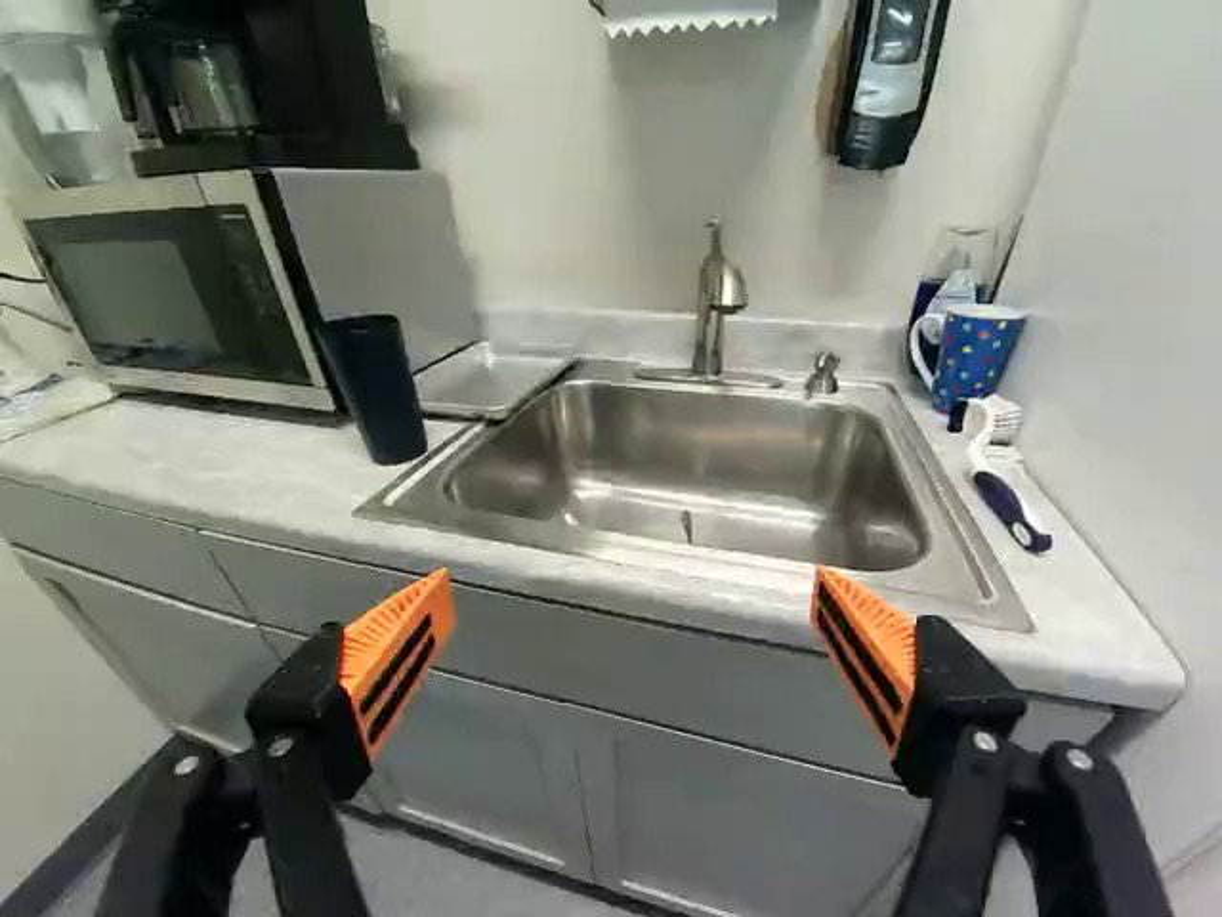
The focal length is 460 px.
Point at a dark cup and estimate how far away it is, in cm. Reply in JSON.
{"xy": [377, 396], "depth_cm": 52.3}
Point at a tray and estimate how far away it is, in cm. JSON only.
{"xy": [493, 379], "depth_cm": 80.2}
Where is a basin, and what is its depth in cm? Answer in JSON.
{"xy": [659, 449], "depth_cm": 84.3}
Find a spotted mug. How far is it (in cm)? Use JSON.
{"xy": [978, 352], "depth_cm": 60.3}
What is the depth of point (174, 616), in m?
0.674
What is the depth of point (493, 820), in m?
0.778
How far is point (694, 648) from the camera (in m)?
0.405
